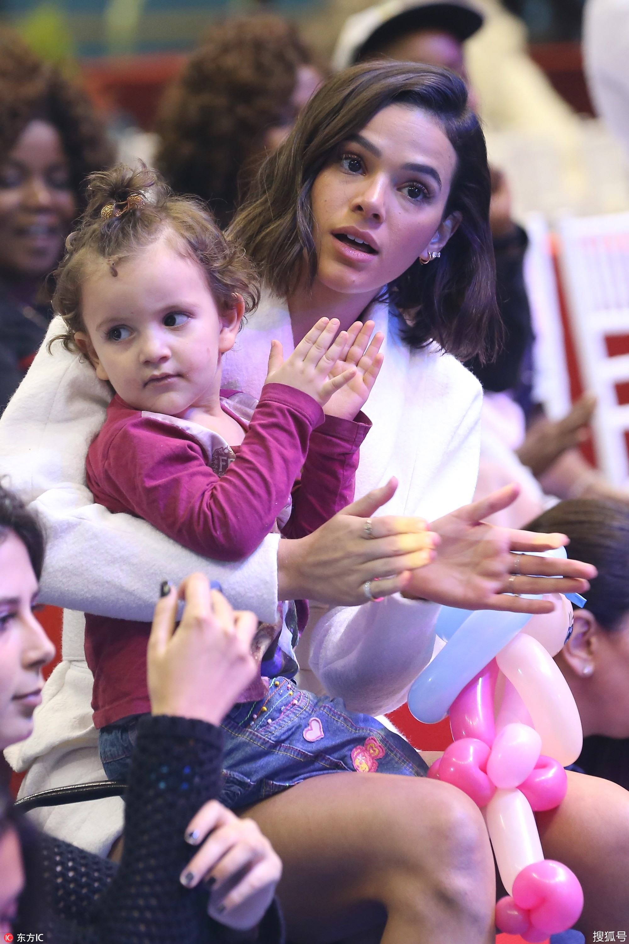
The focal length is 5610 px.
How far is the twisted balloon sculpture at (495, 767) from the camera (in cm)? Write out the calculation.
Edge pixels: (495, 611), (510, 934)
True size ≈ 26.2 cm
Apparent size = √((510 − 495)² + (934 − 611)²) = 323 px
Distance = focal length × true size / apparent size = 5610 × 26.2 / 323 = 455.1 cm
